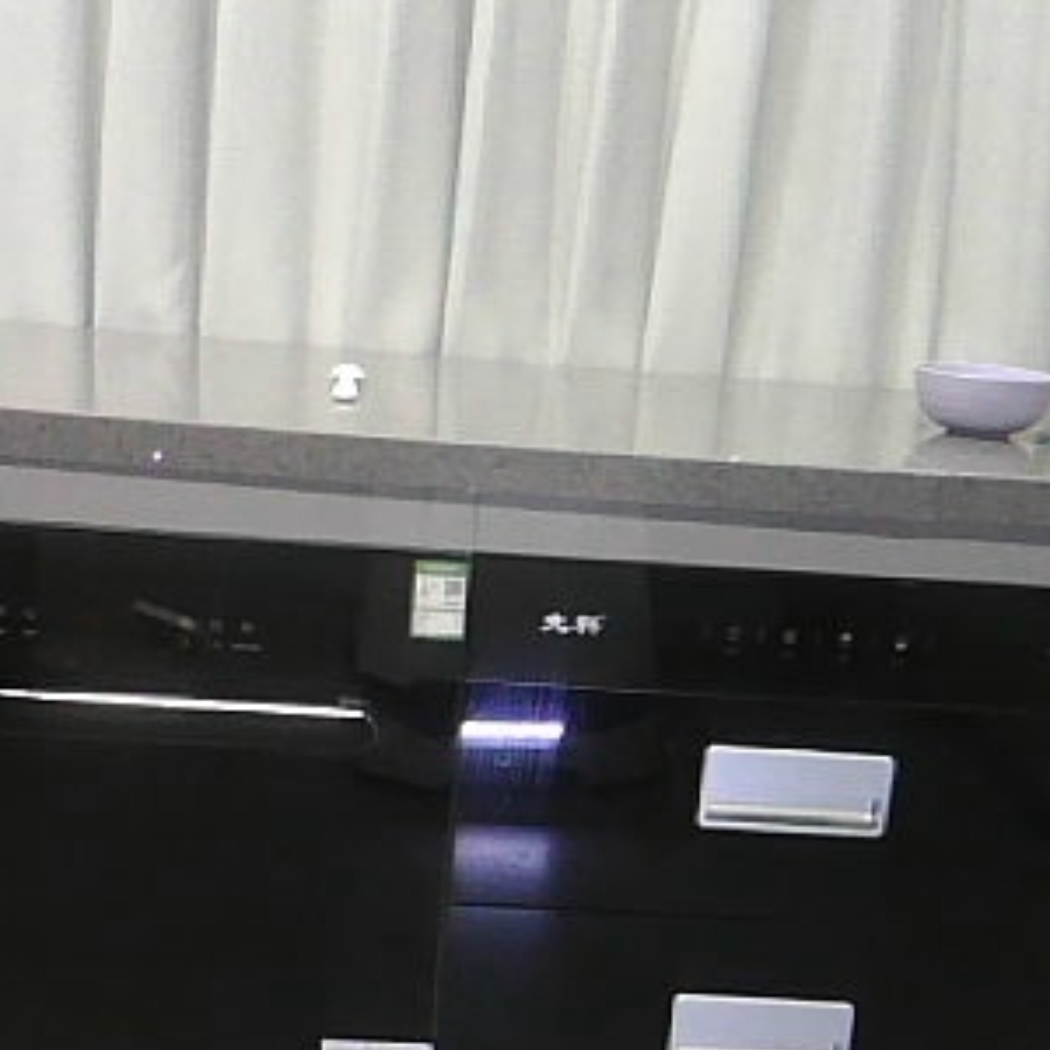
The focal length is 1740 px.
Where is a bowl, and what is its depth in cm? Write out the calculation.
Position in the image: (978, 400)
Endpoints: (920, 395), (1049, 405)
Span in the image = √((1049 - 920)² + (405 - 395)²) = 129 px
Physical span ≈ 11.2 cm
Depth = focal length × physical span / span in the image = 1740 × 11.2 / 129 = 151.1 cm
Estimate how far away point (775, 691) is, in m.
1.459
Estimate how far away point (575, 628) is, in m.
1.434
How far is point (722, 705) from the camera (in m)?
1.463
